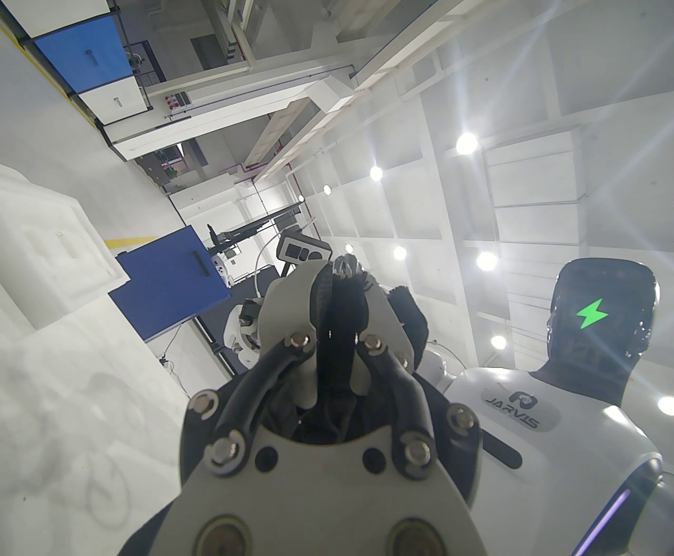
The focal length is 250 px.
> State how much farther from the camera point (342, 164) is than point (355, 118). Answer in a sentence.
Along the depth axis, point (342, 164) lies beyond point (355, 118) by 0.88 metres.
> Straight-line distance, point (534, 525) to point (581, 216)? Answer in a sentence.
As the crow flies, point (534, 525) to point (581, 216) is 3.47 metres.
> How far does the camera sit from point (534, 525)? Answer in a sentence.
Looking through the camera, point (534, 525) is about 0.26 metres away.
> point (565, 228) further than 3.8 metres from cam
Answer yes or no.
no
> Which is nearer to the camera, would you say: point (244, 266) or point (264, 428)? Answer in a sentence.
Out of point (244, 266) and point (264, 428), closest to the camera is point (264, 428).
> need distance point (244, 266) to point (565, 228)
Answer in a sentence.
The segment joining point (244, 266) and point (565, 228) has a length of 5.74 metres.
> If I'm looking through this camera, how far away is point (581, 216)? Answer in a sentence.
The range from the camera to point (581, 216) is 2.47 metres.
